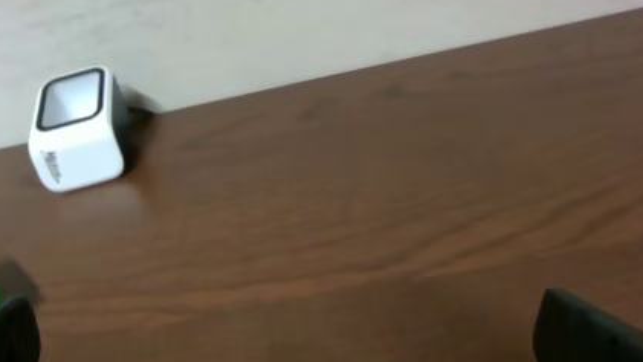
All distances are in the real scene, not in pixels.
the spot at (147, 304) ↔ the spot at (639, 25) distance: 0.58 m
distance from camera to the spot at (639, 25): 0.57 m
estimated depth of the spot at (226, 11): 0.54 m
nearer the camera, the spot at (130, 133) or the spot at (451, 206): the spot at (451, 206)
closer to camera (the spot at (147, 304) vs the spot at (90, 145)): the spot at (147, 304)
range to the spot at (298, 318): 0.31 m
the spot at (130, 133) to the spot at (298, 318) straight line: 0.36 m
Euclidean distance the spot at (451, 206) to the spot at (226, 11): 0.34 m
